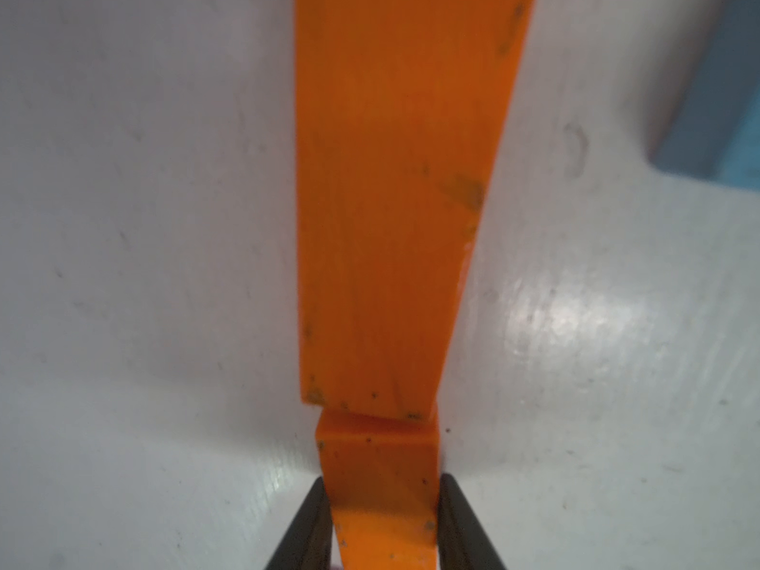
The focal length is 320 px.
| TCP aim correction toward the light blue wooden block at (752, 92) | right by 2 inches; up by 4 inches |
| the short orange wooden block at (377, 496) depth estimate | 3 inches |
